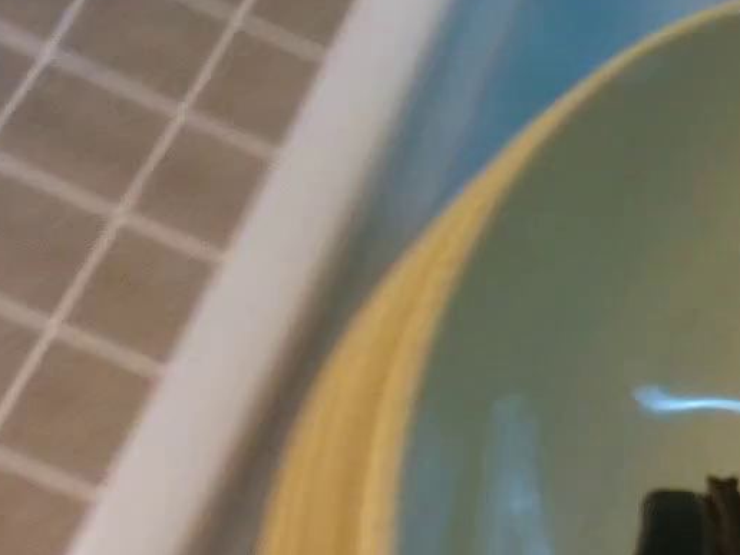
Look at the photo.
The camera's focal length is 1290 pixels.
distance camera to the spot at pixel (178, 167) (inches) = 19.1
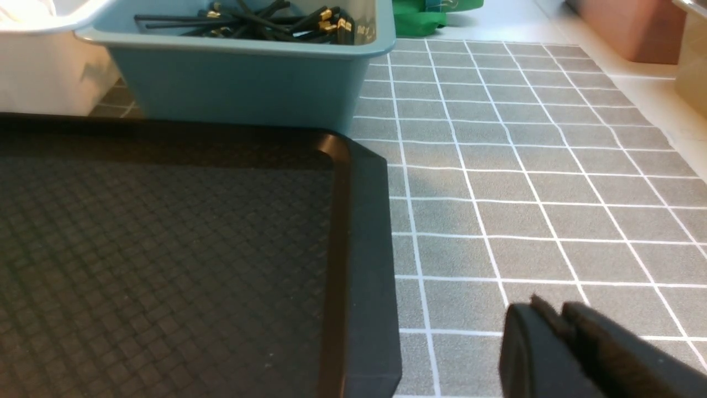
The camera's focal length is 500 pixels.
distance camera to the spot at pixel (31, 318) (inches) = 10.6
